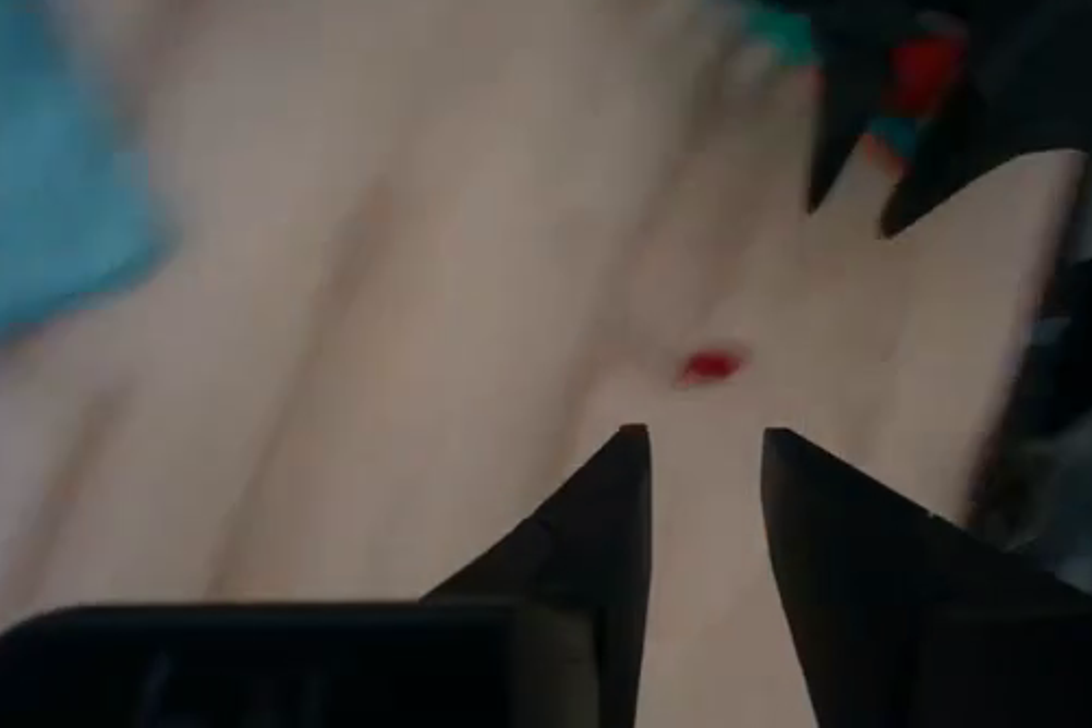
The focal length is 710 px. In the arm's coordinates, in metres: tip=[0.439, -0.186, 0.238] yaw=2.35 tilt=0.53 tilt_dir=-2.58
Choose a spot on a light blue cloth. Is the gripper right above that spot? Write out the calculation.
Light blue cloth: at (49, 223)
Going straight down, the gripper lands at: (603, 465)
Offset right in the picture: about -0.258 m
Offset up in the picture: about 0.112 m
Picture right, in the arm's axes = (cos(yaw), sin(yaw)) = (cos(2.35), sin(2.35)) = (-0.703, 0.711)
Picture up, in the arm's axes = (-sin(yaw), cos(yaw)) = (-0.711, -0.703)
Move = offset right * picture right + offset up * picture up = -0.258 * (-0.703, 0.711) + 0.112 * (-0.711, -0.703) = (0.102, -0.262) m
New position = tip + move = (0.439, -0.186) + (0.102, -0.262) = (0.541, -0.448) m
Distance to move = sqrt(0.102^2 + (-0.262)^2) = 0.281 m
Lined up (within 0.02 m)? 0.281 >= 0.02, so no
